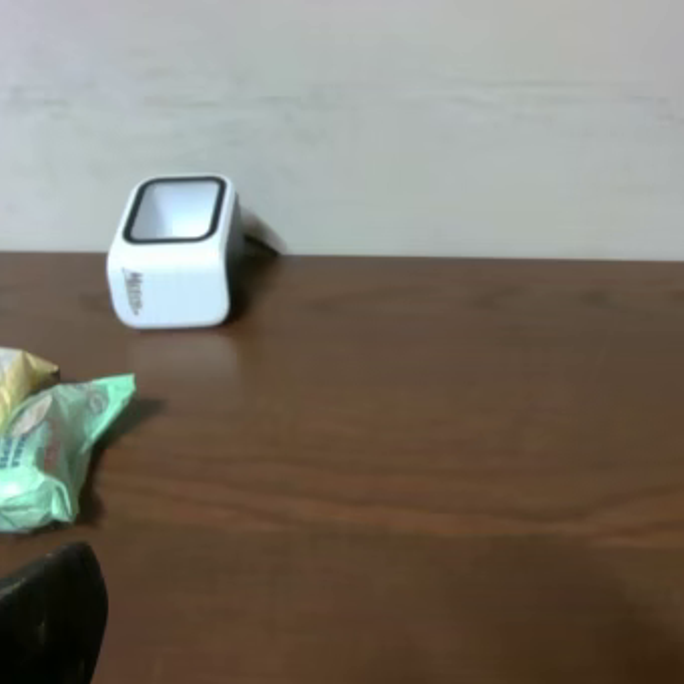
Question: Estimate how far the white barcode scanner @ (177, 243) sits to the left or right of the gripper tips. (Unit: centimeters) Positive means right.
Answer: -18.3

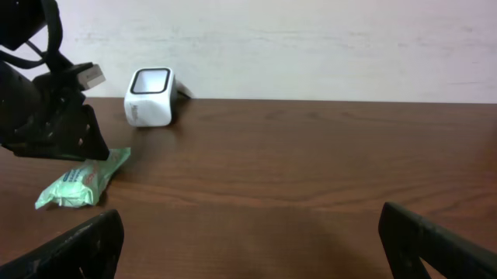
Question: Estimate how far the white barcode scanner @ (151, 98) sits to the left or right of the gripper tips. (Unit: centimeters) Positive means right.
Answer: -18.0

